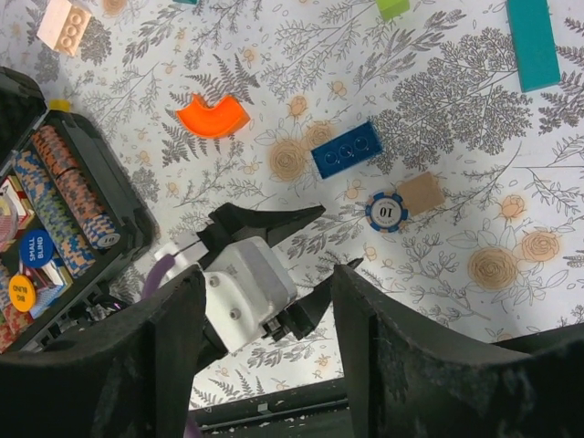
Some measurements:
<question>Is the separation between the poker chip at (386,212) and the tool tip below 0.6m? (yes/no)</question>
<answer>Yes.</answer>
